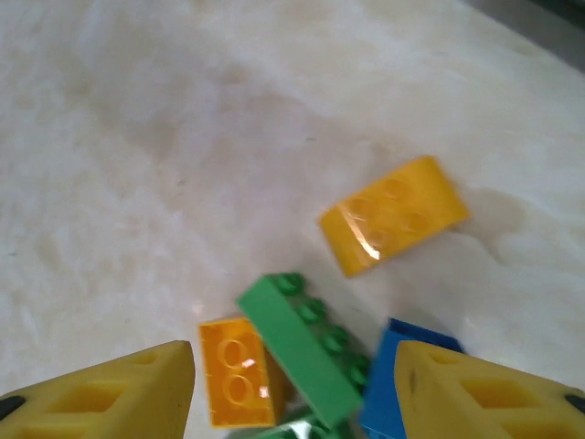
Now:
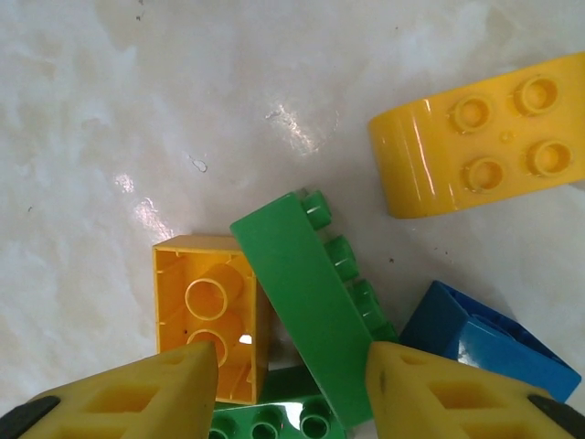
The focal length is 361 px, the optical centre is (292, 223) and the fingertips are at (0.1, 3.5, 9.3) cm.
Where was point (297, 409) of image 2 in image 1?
[303, 426]
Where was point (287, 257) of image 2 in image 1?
[271, 313]
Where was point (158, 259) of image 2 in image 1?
[202, 332]
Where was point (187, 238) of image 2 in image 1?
[221, 318]
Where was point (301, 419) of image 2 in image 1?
[306, 432]
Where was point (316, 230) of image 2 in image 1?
[289, 294]
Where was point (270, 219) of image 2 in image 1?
[257, 292]
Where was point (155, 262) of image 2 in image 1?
[200, 334]
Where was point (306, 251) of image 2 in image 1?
[281, 307]
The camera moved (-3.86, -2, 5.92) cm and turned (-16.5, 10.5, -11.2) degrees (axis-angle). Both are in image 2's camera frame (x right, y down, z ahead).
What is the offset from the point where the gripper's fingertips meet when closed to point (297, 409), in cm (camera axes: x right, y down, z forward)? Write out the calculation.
Match in image 1: (303, 426)
Lens distortion: small
Corrected for the turn = (303, 426) rotated by (16.5, -10.5, 11.2) degrees = (212, 300)
Shift in y = 300 - 409 = -109 px
Pixels from centre = 300 - 223 = 77 px
Depth = (focal length × move down - pixels from centre × move ahead) / shift = (361 × (-2) - 77 × 5.92) / (-109) = (-722 - 455.84) / (-109) = -1177.84 / (-109) = 10.8 cm
Right of the camera = (x - centre x) × depth / focal length = (297 - 292) × 10.8 / 361 = 0.1 cm
Down from the camera = (y - centre y) × depth / focal length = (409 - 223) × 10.8 / 361 = 5.6 cm
Offset = (right, down, depth) - fingertips = (0.1, 5.6, 10.8) - (0.1, 3.5, 9.3) = (0.0, 2.1, 1.5) cm
Between the fingers? no
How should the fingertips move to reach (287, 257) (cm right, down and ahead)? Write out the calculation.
Match in image 1: (271, 313)
Lens distortion: small
Corrected for the turn = (271, 313) rotated by (16.5, -10.5, 11.2) degrees = (197, 196)
Shift in x = 197 - 287 = -90 px
Pixels from centre = 197 - 292 = -95 px
Depth = (focal length × move right - pixels from centre × move ahead) / shift = (361 × (-3.86) - (-95) × 5.92) / (-90) = (-1393.46 - (-562.4)) / (-90) = -831.06 / (-90) = 9.2 cm
Right of the camera = (x - centre x) × depth / focal length = (287 - 292) × 9.2 / 361 = -0.1 cm
Down from the camera = (y - centre y) × depth / focal length = (257 - 223) × 9.2 / 361 = 0.9 cm
Offset = (right, down, depth) - fingertips = (-0.1, 0.9, 9.2) - (0.1, 3.5, 9.3) = (-0.2, -2.6, -0.1) cm
Between the fingers? no
